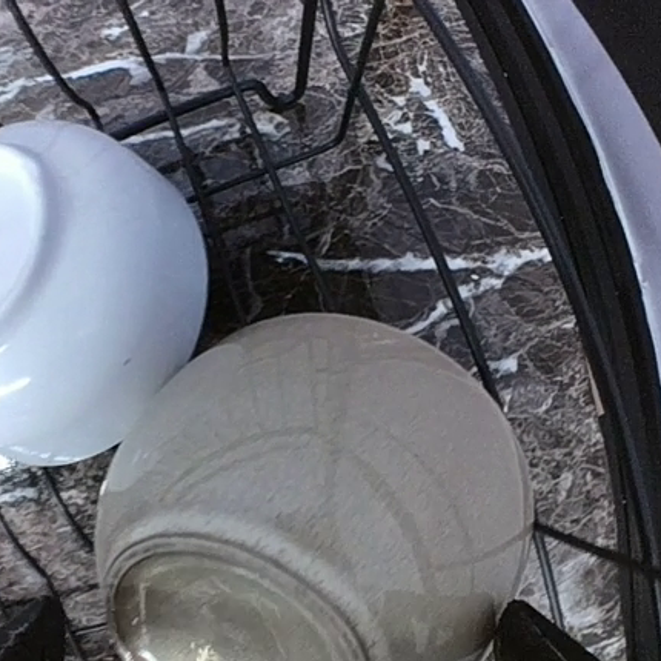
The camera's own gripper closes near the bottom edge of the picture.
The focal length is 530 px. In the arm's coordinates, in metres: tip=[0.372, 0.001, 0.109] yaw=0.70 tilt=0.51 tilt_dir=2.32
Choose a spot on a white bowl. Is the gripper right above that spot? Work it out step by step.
White bowl: at (42, 268)
Spot straight below the gripper: (281, 636)
Offset right in the picture ≈ -0.056 m
Offset up in the picture ≈ 0.078 m
Picture right, in the arm's axes = (cos(yaw), sin(yaw)) = (cos(0.70), sin(0.70)) = (0.765, 0.644)
Picture up, in the arm's axes = (-sin(yaw), cos(yaw)) = (-0.644, 0.765)
Move = offset right · picture right + offset up · picture up = -0.056 · (0.765, 0.644) + 0.078 · (-0.644, 0.765) = (-0.093, 0.024) m
Target = tip + move = (0.372, 0.001) + (-0.093, 0.024) = (0.279, 0.025) m
Length of the move = √((-0.093)² + 0.024²) = 0.096 m
Lined up (within 0.02 m)? 0.096 ≥ 0.02, so no
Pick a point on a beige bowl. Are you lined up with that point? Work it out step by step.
Beige bowl: at (315, 503)
Spot straight below the gripper: (281, 636)
Offset right in the picture ≈ 0.007 m
Offset up in the picture ≈ 0.028 m
Picture right, in the arm's axes = (cos(yaw), sin(yaw)) = (cos(0.70), sin(0.70)) = (0.765, 0.644)
Picture up, in the arm's axes = (-sin(yaw), cos(yaw)) = (-0.644, 0.765)
Move = offset right · picture right + offset up · picture up = 0.007 · (0.765, 0.644) + 0.028 · (-0.644, 0.765) = (-0.013, 0.026) m
Target = tip + move = (0.372, 0.001) + (-0.013, 0.026) = (0.359, 0.027) m
Length of the move = √((-0.013)² + 0.026²) = 0.029 m
Lined up (within 0.02 m)? 0.029 ≥ 0.02, so no
